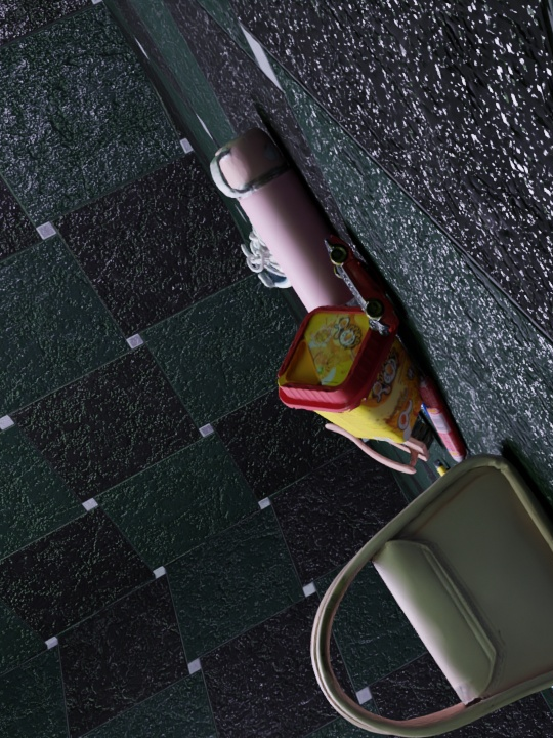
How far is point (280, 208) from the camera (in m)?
0.931
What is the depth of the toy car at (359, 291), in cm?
86.5
